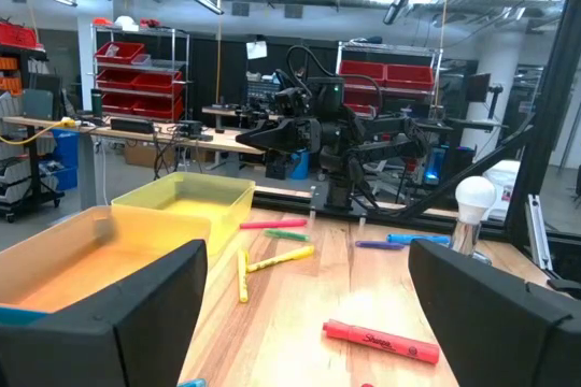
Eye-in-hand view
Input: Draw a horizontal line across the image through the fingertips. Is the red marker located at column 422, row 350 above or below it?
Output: Below
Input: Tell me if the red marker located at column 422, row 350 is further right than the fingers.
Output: Yes
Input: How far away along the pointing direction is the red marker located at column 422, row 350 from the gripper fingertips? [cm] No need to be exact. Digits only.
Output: 19
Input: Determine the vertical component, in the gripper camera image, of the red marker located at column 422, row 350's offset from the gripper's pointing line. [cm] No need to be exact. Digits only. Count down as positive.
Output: 22
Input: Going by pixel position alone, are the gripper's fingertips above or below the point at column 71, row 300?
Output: Above
